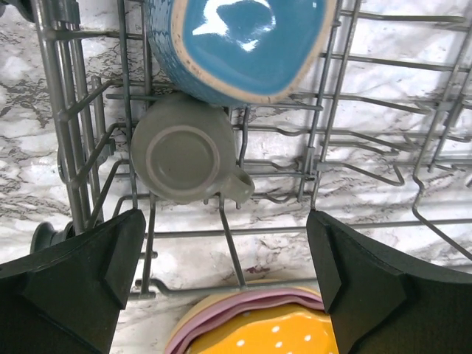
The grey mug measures 0.058 m across.
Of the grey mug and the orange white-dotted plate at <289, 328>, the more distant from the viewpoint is the orange white-dotted plate.
